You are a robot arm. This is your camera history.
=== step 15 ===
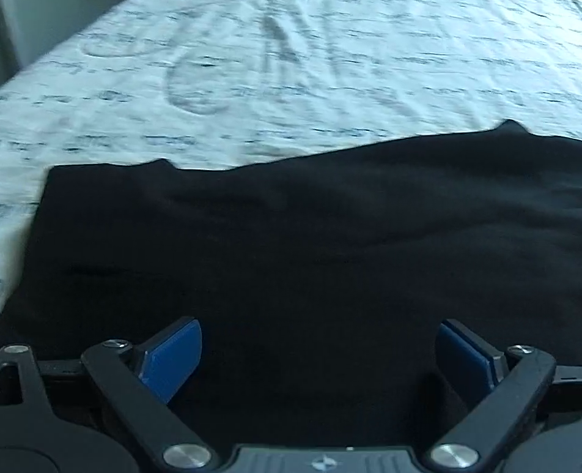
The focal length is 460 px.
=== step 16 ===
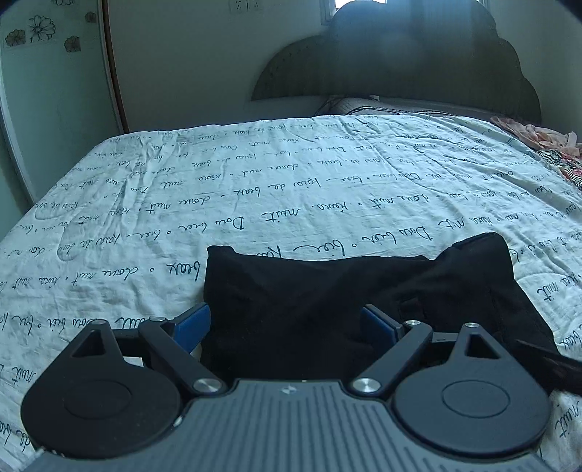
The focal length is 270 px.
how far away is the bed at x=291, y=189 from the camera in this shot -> Roughly 14.6in.
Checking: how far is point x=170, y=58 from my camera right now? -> Depth: 43.4in.
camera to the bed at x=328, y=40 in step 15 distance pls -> The bed at x=328, y=40 in step 15 sits about 16.9in away.
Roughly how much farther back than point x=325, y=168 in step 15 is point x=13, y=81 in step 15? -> Depth difference is 4.7in.
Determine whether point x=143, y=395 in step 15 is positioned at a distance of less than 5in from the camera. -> Yep
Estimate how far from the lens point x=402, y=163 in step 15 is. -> Roughly 9.9in from the viewpoint.
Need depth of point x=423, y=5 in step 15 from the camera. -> 20.2in or so.
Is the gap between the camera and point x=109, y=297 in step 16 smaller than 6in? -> Nope
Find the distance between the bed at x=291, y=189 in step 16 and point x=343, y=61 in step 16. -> Straight line: 46.2in.
